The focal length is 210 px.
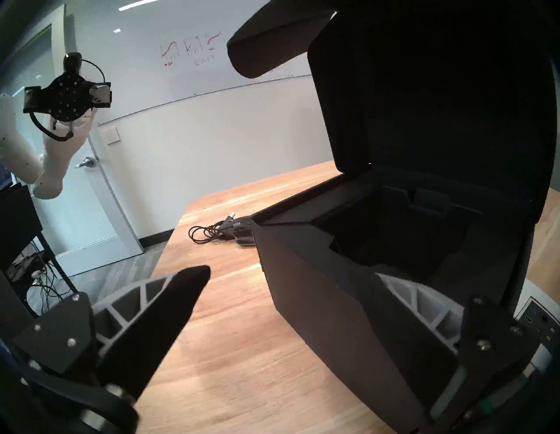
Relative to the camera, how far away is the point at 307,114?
2.063 meters

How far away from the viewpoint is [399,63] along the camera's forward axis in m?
0.198

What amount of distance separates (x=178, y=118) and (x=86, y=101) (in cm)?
169.5

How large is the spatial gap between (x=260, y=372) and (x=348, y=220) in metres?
0.201

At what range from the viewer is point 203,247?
1.596 ft

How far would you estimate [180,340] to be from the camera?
0.275 m

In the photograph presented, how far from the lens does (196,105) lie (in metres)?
1.750

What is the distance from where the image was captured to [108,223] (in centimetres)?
188.4

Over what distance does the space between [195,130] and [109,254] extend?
1499mm

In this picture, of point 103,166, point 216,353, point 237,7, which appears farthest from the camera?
point 103,166

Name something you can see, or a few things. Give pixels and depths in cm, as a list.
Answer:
- black mouse (239, 232): 45.8 cm

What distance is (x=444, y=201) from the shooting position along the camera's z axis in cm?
21.2

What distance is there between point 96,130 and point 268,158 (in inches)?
61.82

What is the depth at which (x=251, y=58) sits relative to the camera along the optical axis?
192mm

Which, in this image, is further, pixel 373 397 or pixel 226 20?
pixel 226 20

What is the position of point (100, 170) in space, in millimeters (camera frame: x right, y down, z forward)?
(-1524, -352, 1636)

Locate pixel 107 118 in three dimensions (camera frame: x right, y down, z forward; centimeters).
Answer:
(-144.0, -78.3, 157.0)

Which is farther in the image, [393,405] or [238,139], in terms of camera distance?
[238,139]
